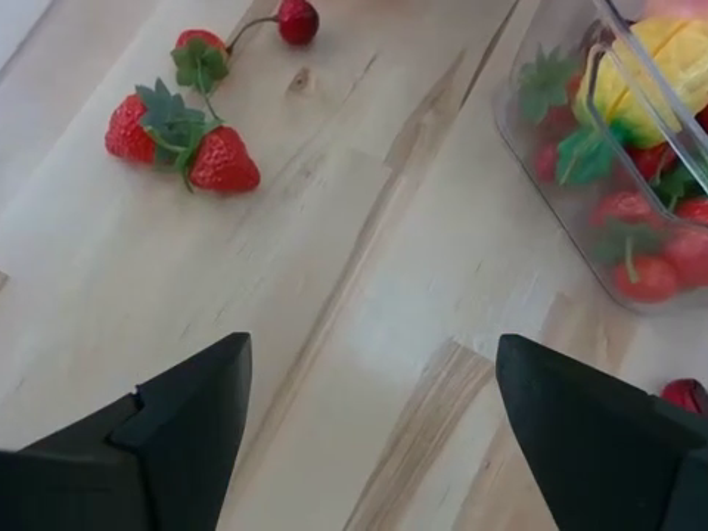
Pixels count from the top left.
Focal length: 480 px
point [624, 219] distance from viewpoint ... 22.7 cm.
point [373, 136] distance from lens ... 25.8 cm.
point [168, 126] z-depth ... 22.2 cm.
